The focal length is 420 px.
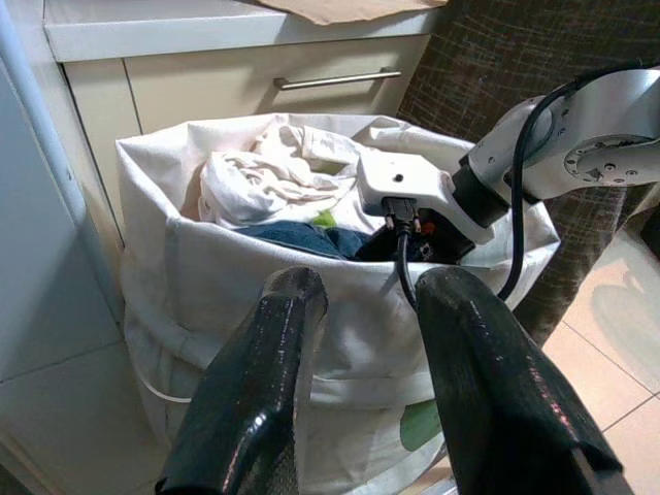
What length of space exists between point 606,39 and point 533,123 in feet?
0.993

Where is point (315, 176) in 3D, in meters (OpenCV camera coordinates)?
(-0.020, -0.078, 0.465)

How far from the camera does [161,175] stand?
1.312 feet

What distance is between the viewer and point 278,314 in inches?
2.86

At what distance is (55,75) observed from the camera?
0.411 m

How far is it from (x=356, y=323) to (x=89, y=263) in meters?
0.247

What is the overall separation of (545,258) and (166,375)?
12.71 inches

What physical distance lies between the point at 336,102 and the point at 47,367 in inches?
20.79

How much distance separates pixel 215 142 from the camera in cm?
42.9

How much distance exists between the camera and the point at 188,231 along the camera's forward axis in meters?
0.277

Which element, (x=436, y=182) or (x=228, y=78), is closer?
(x=436, y=182)

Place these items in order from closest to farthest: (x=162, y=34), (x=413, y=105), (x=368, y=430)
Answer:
(x=368, y=430)
(x=162, y=34)
(x=413, y=105)

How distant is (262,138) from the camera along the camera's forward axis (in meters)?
0.463

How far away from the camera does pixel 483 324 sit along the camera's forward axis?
0.231 ft

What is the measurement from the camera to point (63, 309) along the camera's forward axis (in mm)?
385

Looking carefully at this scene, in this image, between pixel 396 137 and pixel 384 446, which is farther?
pixel 396 137

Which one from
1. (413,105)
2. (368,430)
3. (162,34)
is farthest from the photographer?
(413,105)

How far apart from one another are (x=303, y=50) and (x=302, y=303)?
59.0 cm

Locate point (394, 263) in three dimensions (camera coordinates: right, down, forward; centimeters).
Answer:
(4.0, 1.1, 27.4)

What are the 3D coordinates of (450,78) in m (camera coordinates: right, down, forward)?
(0.169, -0.244, 0.605)

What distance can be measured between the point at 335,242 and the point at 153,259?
0.165 m

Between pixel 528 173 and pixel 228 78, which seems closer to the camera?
pixel 528 173

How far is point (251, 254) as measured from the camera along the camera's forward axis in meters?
0.272
